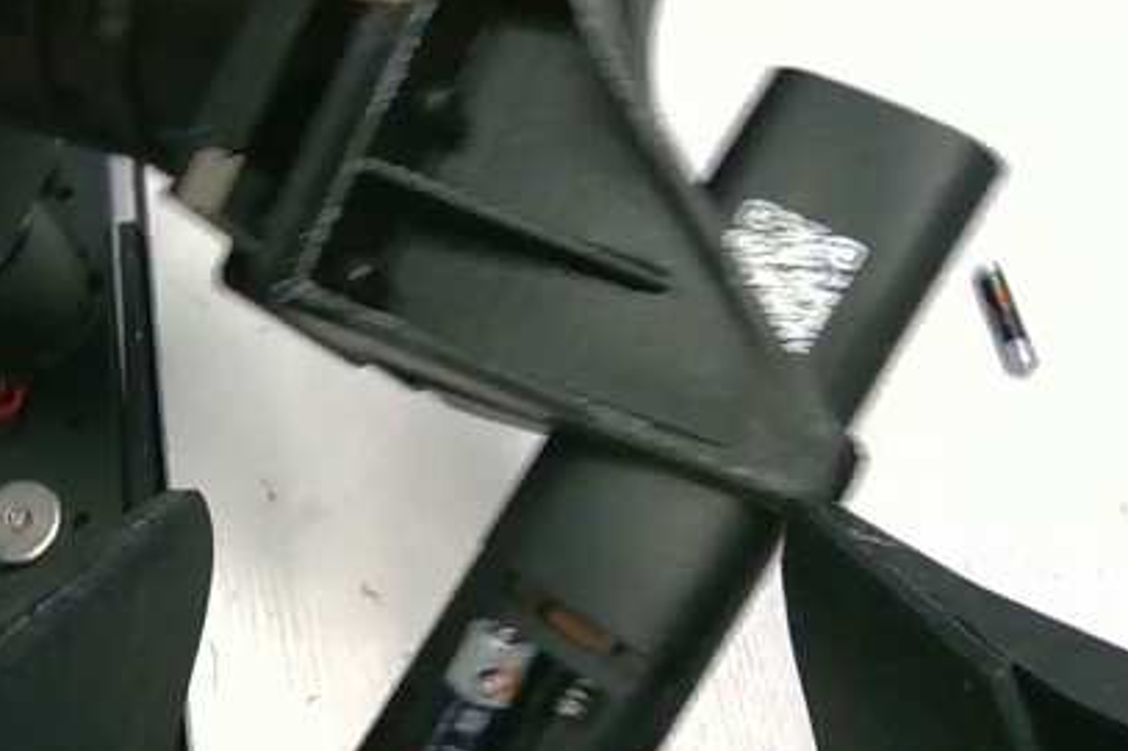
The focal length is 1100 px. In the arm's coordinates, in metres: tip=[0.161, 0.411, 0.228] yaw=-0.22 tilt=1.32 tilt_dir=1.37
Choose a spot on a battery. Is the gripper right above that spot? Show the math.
Battery: pixel (480, 683)
Going straight down, the gripper lands at: (500, 556)
Error right in the picture ≈ -0.002 m
Error up in the picture ≈ -0.018 m
Picture right, in the arm's axes = (cos(yaw), sin(yaw)) = (cos(-0.22), sin(-0.22)) = (0.976, -0.218)
Picture up, in the arm's axes = (-sin(yaw), cos(yaw)) = (0.218, 0.976)
Move = error right · picture right + error up · picture up = -0.002 · (0.976, -0.218) + (-0.018) · (0.218, 0.976) = (-0.006, -0.017) m
Goal = tip + move = (0.161, 0.411) + (-0.006, -0.017) = (0.155, 0.394) m
Length of the move = √((-0.006)² + (-0.017)²) = 0.018 m
Lined up (within 0.02 m)? 0.018 < 0.02, so yes
